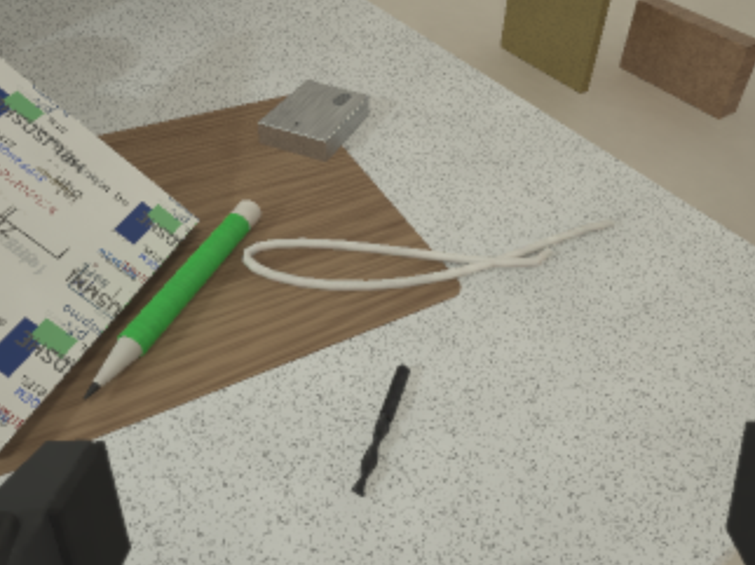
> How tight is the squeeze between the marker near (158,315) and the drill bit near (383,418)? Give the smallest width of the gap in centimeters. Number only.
11.6
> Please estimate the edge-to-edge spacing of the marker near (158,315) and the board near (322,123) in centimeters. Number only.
7.4
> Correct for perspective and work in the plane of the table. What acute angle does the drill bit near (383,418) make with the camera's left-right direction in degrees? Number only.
72
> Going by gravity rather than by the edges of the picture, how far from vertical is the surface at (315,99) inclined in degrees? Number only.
90
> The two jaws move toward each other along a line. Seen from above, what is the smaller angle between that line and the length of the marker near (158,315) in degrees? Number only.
70
